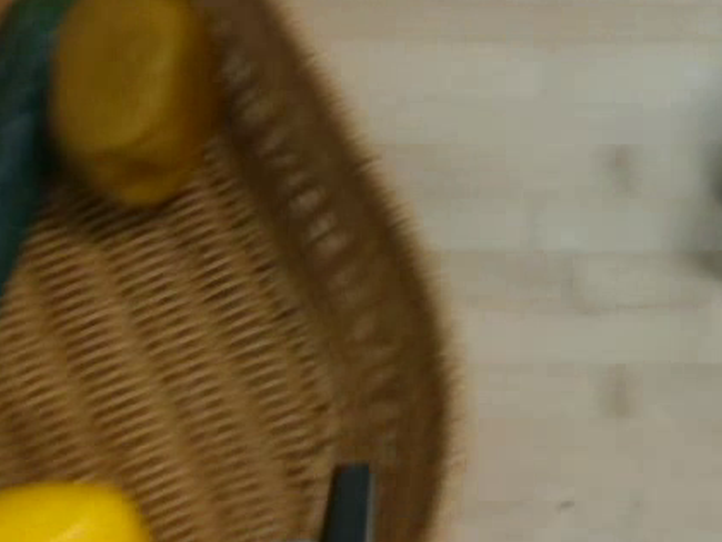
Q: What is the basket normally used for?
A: It is normally used for holding or carrying things such as fruit and vegetables.
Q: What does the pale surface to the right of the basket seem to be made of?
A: It seems to be made of light-coloured wood.
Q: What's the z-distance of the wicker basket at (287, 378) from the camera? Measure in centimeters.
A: 41.5 centimeters.
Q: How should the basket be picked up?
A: Grip its rim and keep it level.
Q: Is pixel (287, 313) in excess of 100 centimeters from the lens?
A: No.
